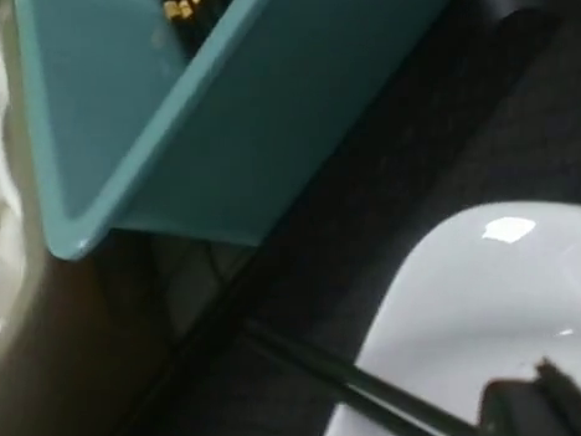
Is the spot at column 302, row 66 more remote from the camera than the spot at column 140, row 280? (yes/no)
=> no
depth from camera for the spot at column 472, row 398
Use centimetres. Tell me briefly.
=> 32 cm.
farther from camera: the spot at column 577, row 425 than the spot at column 114, row 221? (yes/no)
=> no
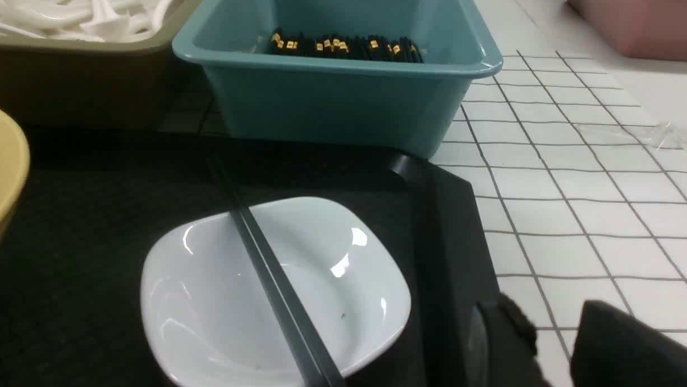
Is the spot at column 297, row 352 more remote from the camera than the spot at column 262, row 112? (yes/no)
=> no
depth from camera for the spot at column 526, row 201
Use centimetres. Tell me briefly.
=> 39 cm.
farther from camera: the spot at column 276, row 64 than the spot at column 534, row 186? (yes/no)
=> no
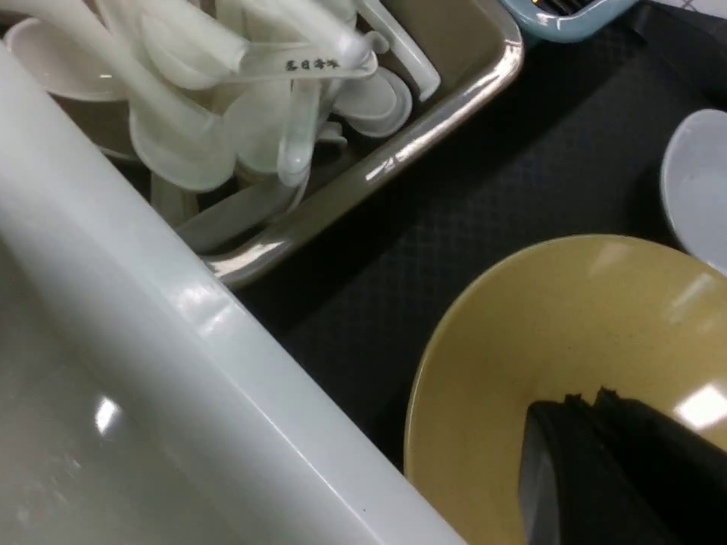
Is the spot at column 140, row 372 more remote from the camera than the spot at column 494, row 147? (yes/no)
=> no
depth from camera for the spot at column 344, row 383
Use centimetres. Tell me briefly.
=> 35 cm.
farther from camera: the spot at column 284, row 254 than the spot at column 26, row 325? (yes/no)
=> no
